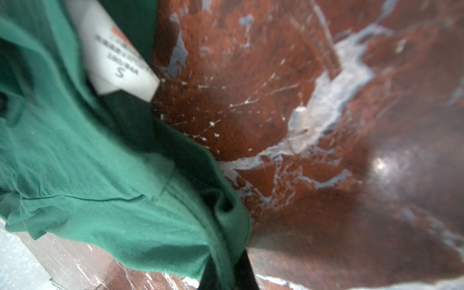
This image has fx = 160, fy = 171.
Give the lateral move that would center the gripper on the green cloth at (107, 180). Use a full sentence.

Relative to the jaws, the side-to-side position of the green cloth at (107, 180) is 2.7 inches to the left.

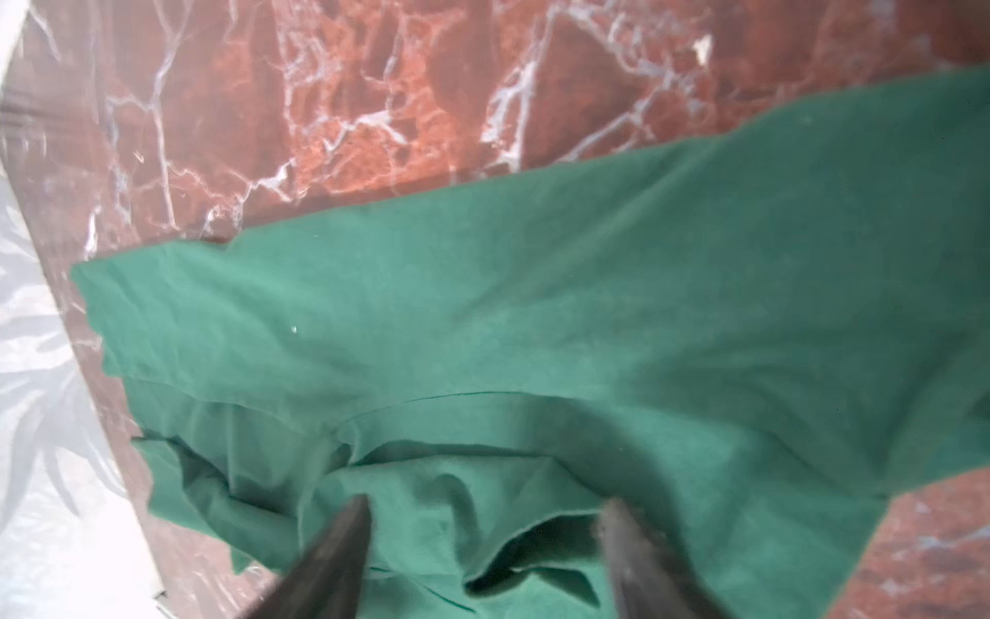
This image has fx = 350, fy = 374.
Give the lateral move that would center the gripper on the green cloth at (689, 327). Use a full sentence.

Relative to the jaws, the side-to-side position of the green cloth at (689, 327) is 2.6 inches to the right.

